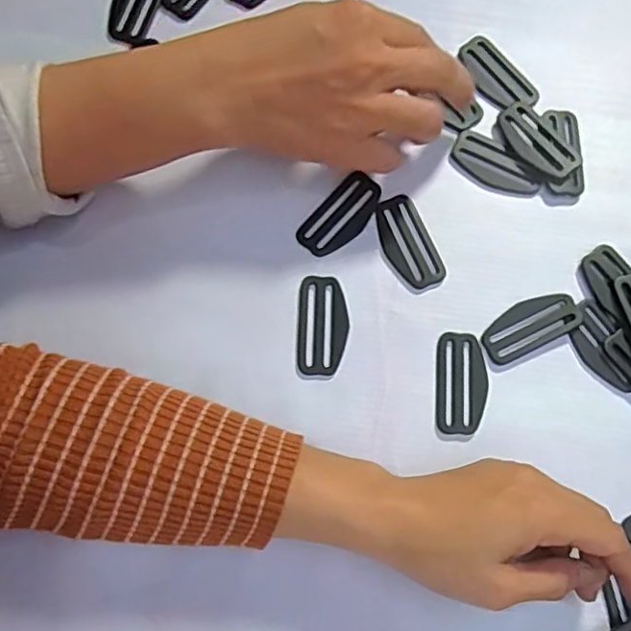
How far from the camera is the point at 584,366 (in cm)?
33.8

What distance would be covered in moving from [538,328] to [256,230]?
0.178m

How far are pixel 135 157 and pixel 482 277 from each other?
0.673ft

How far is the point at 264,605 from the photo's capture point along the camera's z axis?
304mm

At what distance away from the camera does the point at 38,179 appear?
320 millimetres

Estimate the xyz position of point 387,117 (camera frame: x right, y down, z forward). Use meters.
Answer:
(0.039, -0.101, 0.324)

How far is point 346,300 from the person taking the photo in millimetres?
357

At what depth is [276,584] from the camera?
30.6 centimetres

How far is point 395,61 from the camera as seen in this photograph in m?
0.315

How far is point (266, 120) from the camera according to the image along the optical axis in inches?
12.61

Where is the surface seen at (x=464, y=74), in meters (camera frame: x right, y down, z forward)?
(0.084, -0.132, 0.344)

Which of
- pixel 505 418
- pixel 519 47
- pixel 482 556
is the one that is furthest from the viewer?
pixel 519 47

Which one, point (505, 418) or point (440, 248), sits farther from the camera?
point (440, 248)

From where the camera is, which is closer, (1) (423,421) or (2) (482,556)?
(2) (482,556)

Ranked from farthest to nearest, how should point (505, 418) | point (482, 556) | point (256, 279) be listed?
point (256, 279) → point (505, 418) → point (482, 556)

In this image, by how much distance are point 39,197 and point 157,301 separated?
8.0cm

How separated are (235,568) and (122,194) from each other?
233mm

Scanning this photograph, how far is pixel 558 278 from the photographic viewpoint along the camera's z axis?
35.2cm

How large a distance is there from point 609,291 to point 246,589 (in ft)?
0.884

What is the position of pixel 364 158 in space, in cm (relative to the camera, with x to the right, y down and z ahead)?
(2.9, -8.6, 34.7)

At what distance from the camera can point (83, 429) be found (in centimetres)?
27.4

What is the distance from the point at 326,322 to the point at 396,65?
138mm
